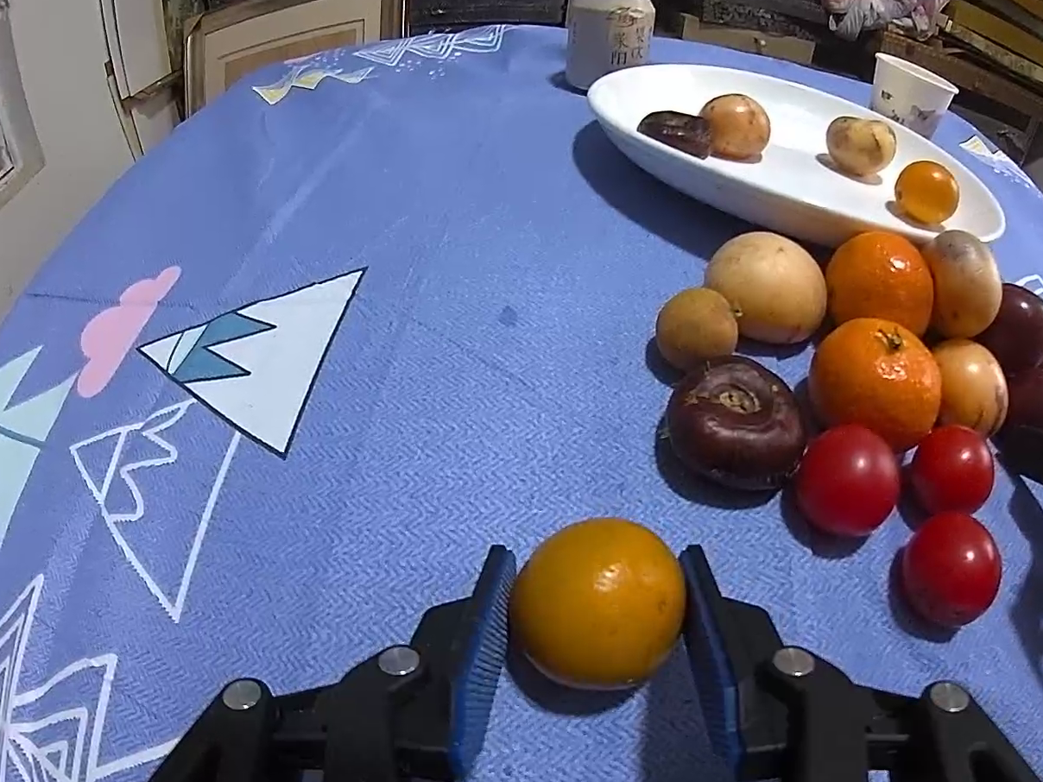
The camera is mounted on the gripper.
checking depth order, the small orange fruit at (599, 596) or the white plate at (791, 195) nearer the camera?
The small orange fruit
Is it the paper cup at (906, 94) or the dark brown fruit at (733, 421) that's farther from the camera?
The paper cup
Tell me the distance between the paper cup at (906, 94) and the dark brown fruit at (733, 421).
357 millimeters
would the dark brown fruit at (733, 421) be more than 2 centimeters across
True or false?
True
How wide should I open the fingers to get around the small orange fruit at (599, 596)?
35 millimeters
